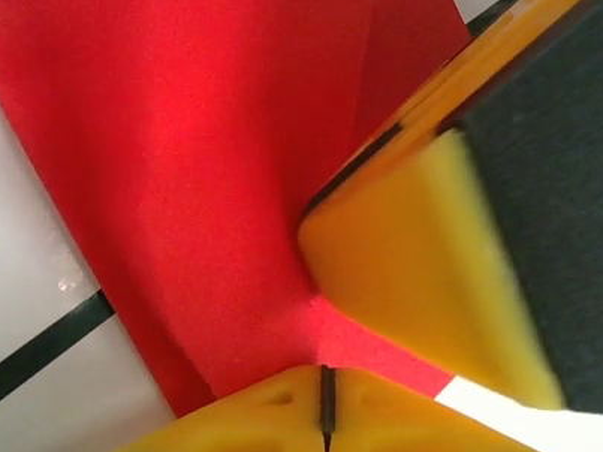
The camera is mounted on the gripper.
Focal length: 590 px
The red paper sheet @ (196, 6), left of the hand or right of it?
Left, judging by the image.
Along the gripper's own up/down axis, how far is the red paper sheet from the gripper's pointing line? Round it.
6 cm up relative to the gripper axis.
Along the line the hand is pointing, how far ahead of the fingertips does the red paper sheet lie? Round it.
Roughly 3 cm.
